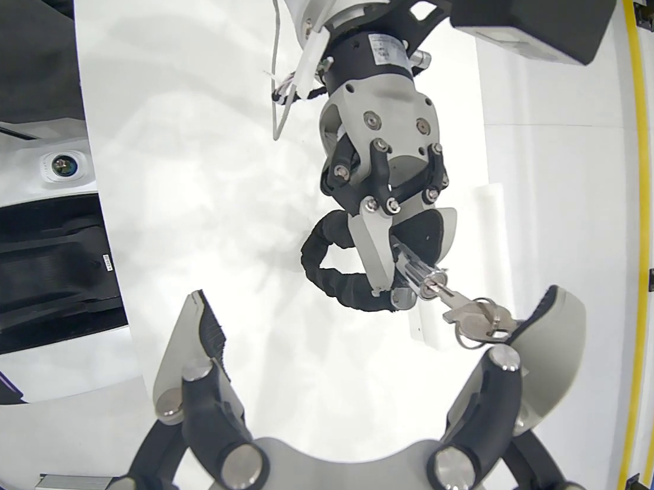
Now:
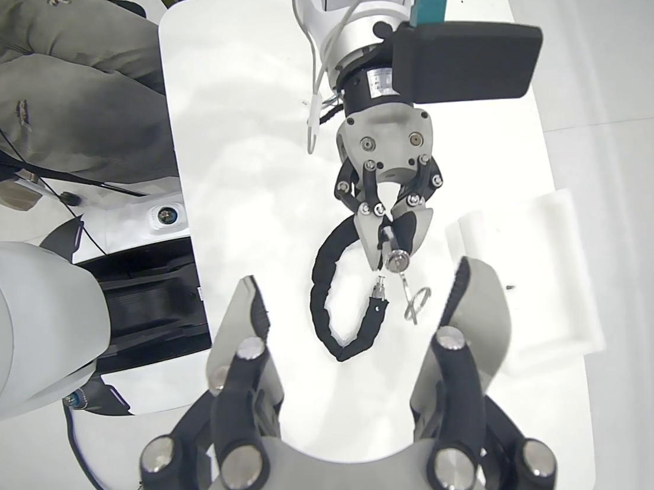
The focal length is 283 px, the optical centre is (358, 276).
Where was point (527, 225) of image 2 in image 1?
[464, 213]
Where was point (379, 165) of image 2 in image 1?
moved
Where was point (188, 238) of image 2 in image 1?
[92, 196]
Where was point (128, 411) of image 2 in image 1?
[20, 399]
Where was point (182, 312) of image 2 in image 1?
[83, 284]
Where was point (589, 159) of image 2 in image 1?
[512, 156]
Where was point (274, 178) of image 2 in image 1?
[209, 136]
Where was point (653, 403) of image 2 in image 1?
hidden
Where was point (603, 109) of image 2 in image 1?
[529, 111]
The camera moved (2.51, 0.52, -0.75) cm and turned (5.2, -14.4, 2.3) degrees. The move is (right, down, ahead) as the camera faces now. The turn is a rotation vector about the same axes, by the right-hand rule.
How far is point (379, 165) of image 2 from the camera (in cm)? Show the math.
Match in image 1: it moved, so can't triangulate
Depth by eye ≈ 22.2 cm
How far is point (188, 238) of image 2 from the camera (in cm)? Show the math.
Match in image 1: (92, 196)
Lens distortion: too large to triangulate
Depth by eye ≈ 74.5 cm
